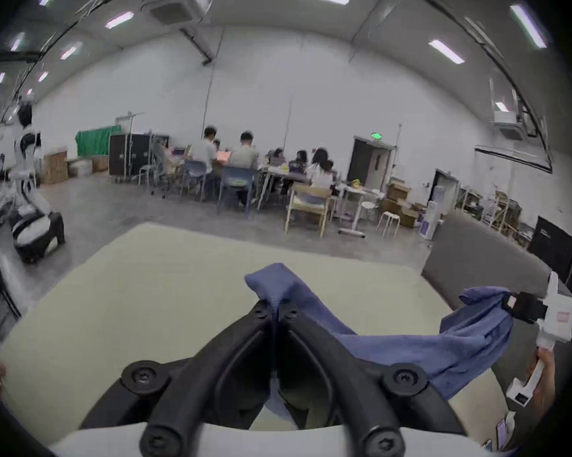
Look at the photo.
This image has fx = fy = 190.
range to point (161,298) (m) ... 0.56
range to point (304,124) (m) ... 4.93
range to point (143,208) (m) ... 2.38
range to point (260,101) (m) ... 4.61
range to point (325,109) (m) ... 4.77
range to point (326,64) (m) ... 4.17
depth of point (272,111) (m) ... 4.75
